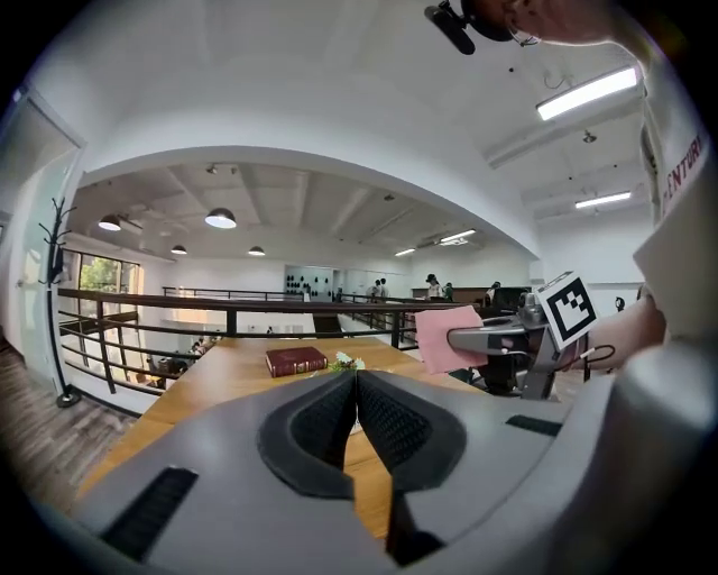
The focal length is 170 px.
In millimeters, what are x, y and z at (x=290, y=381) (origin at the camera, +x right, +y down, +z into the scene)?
(-218, 307, 502)

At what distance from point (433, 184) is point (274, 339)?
6.472 ft

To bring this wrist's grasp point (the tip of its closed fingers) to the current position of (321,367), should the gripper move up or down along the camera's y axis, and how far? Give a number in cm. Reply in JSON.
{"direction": "down", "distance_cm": 25.0}

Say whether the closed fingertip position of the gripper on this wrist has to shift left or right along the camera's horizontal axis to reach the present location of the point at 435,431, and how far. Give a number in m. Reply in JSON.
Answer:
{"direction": "right", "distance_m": 0.020}

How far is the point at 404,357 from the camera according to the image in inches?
31.20

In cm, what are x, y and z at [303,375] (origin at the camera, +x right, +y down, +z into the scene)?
(-18.5, 31.0, 55.2)

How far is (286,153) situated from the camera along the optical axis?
3.279ft

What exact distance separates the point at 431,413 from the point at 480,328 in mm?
196

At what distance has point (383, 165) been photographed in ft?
4.175

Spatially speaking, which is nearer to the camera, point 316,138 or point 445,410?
point 445,410

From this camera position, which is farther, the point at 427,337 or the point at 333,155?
the point at 333,155

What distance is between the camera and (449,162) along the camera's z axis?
168.1cm

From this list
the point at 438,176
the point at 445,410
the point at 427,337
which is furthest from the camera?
the point at 438,176

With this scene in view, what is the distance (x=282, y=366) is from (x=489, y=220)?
2817mm

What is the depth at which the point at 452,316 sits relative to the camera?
9.21 inches

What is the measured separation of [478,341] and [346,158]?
57.85 inches

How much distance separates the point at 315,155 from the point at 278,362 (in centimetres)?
135.4

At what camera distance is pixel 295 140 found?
3.259 feet

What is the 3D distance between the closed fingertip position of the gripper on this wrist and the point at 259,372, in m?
0.597

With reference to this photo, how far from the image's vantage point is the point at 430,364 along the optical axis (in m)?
0.233

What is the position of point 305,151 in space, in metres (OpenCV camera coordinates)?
(-0.367, -1.017, 1.021)

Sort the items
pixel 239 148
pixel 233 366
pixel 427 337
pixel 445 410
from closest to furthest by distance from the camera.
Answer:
1. pixel 445 410
2. pixel 427 337
3. pixel 233 366
4. pixel 239 148

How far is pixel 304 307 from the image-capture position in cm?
108.8

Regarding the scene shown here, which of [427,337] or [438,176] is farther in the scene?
[438,176]

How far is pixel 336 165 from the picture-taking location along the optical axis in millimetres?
1176

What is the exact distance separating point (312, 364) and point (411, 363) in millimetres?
440

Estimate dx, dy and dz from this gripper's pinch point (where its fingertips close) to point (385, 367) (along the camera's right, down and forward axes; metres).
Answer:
(0.117, 0.279, 0.558)
